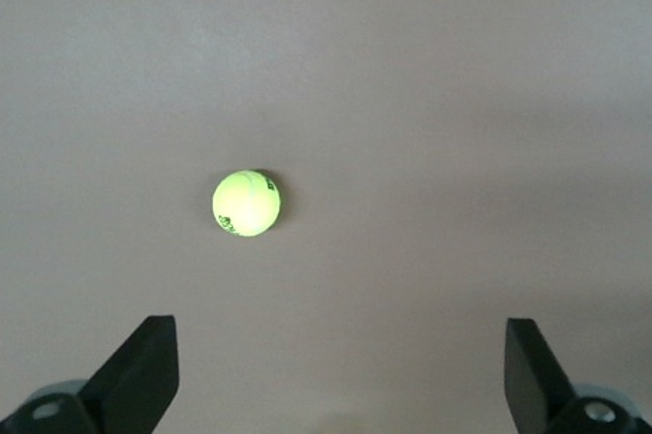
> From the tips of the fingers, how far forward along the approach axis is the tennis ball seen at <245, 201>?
0.390 m in the pointing direction.
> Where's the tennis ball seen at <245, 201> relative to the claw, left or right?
Left!
